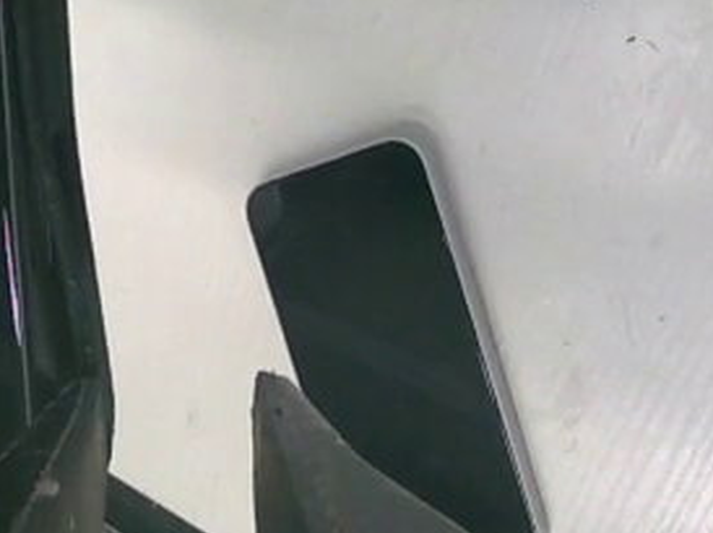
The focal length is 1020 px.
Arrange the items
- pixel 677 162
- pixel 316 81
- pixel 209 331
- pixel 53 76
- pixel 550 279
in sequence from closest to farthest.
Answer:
pixel 53 76, pixel 677 162, pixel 550 279, pixel 316 81, pixel 209 331

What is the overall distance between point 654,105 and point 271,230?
0.423 feet

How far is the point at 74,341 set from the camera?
5.15 inches

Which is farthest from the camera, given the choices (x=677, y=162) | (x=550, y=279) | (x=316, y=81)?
(x=316, y=81)

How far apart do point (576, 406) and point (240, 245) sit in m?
0.13

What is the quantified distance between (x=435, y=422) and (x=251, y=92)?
0.429 ft

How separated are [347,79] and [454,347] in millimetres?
95

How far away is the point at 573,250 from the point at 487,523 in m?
0.09

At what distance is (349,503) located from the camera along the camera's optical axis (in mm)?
96

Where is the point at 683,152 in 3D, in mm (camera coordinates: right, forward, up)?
(91, 306, 32)

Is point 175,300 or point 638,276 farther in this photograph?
point 175,300

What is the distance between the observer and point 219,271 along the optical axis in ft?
1.24

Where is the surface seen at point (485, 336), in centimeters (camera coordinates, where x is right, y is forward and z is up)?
(4.0, 33.5, -2.2)

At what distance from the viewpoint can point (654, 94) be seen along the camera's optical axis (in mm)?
306

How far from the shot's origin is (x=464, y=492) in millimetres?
343

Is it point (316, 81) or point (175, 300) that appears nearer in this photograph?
point (316, 81)

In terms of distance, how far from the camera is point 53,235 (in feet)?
0.41

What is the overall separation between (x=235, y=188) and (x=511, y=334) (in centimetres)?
11.0

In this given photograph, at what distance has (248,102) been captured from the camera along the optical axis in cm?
36.0

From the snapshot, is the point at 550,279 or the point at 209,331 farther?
the point at 209,331

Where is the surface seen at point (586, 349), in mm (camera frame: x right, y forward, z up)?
(69, 326, -26)

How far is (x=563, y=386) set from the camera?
1.086 feet

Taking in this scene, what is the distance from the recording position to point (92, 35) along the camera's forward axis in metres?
0.38
